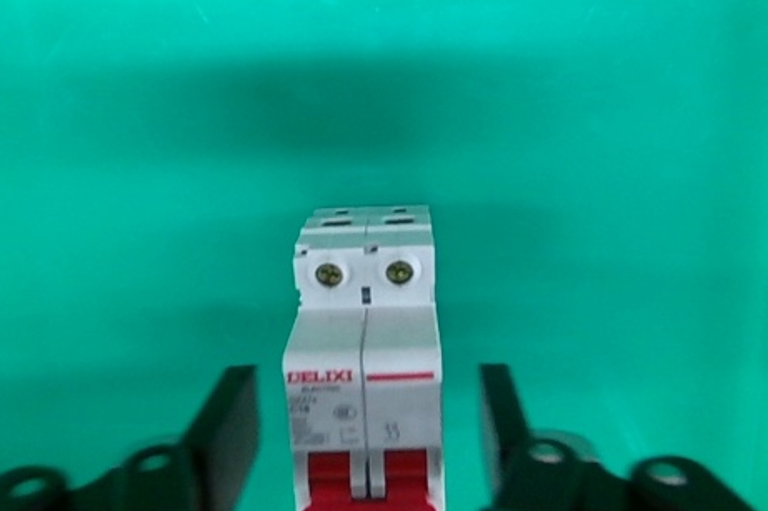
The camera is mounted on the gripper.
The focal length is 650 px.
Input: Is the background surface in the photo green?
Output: Yes, the background surface is green.
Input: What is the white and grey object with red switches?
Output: A circuit breaker
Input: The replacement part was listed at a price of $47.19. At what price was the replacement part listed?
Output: The replacement part was listed at $47.19.
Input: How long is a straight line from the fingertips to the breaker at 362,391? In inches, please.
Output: 0.8
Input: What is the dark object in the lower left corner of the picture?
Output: It is one of the gripper's fingers.
